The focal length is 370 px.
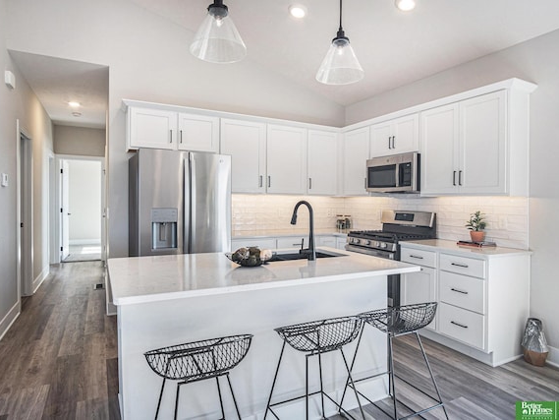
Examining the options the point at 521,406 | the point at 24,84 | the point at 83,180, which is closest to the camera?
the point at 521,406

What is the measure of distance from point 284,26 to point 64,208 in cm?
625

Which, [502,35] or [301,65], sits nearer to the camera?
[502,35]

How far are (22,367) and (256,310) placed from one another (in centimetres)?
214

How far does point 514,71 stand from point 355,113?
7.31 ft

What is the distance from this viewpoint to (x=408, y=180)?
3925mm

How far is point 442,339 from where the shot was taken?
3359 mm

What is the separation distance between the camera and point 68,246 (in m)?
8.87

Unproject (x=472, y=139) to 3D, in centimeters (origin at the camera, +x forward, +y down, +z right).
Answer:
(333, -63, 172)

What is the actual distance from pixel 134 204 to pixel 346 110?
3.36 meters

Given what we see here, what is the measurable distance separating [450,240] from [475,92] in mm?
1474

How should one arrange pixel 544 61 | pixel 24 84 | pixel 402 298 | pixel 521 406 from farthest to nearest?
1. pixel 24 84
2. pixel 402 298
3. pixel 544 61
4. pixel 521 406

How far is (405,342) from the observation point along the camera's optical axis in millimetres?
3356

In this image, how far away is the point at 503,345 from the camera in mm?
3012

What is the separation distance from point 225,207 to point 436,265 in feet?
7.02

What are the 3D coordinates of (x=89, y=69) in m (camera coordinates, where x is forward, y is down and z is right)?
(4.15, -1.60, -2.16)

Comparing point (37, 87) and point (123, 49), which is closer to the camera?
point (123, 49)

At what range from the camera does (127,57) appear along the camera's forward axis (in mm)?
4122

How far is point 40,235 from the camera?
569 centimetres

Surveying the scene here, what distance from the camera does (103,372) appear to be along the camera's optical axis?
9.04ft

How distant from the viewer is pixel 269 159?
456 cm

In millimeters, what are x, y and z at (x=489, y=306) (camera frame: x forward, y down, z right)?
(2937, 760, 1658)

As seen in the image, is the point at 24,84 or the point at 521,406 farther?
the point at 24,84
